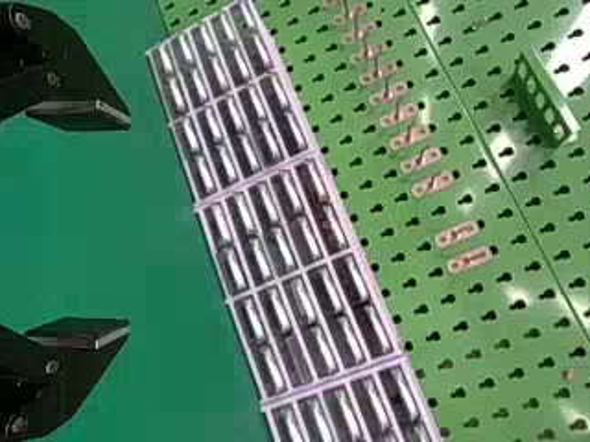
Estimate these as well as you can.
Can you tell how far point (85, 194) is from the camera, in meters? 0.424
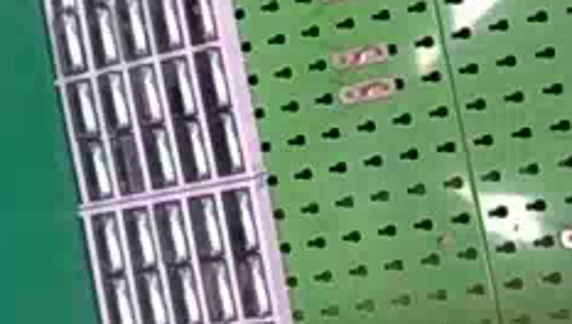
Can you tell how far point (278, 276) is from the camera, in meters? 0.748
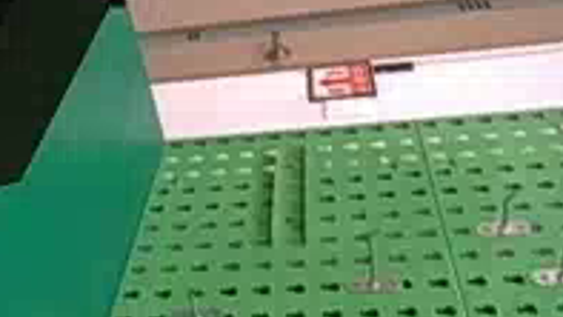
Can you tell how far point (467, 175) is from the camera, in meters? 1.063
